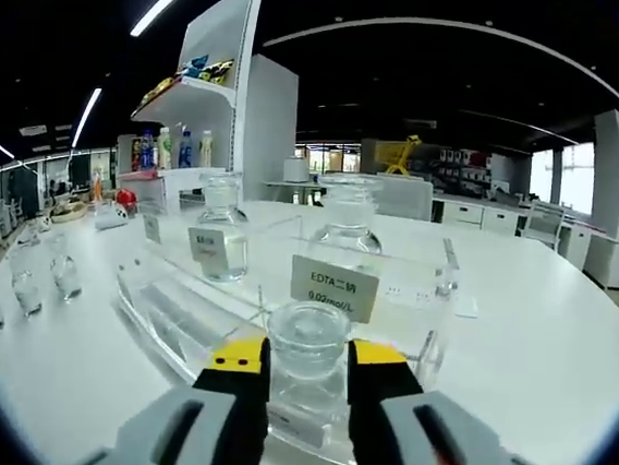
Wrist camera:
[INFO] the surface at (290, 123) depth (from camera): 3.341 m.
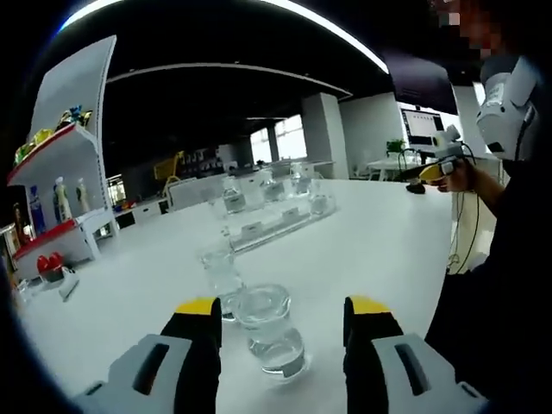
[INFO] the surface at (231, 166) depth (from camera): 5.207 m.
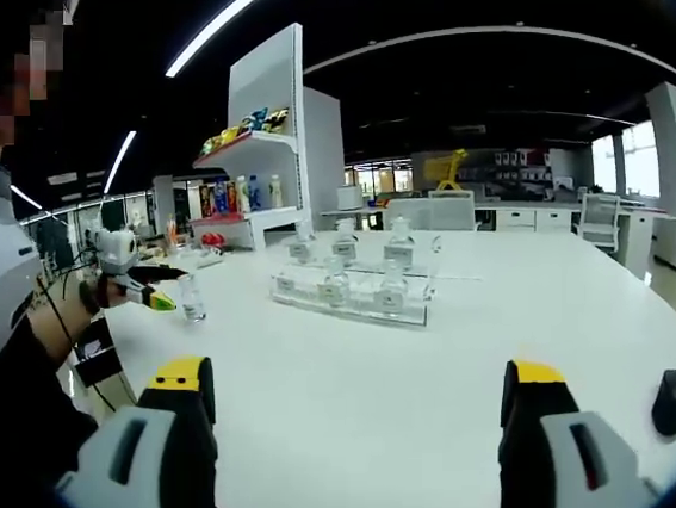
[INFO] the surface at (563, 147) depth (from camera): 3.224 m.
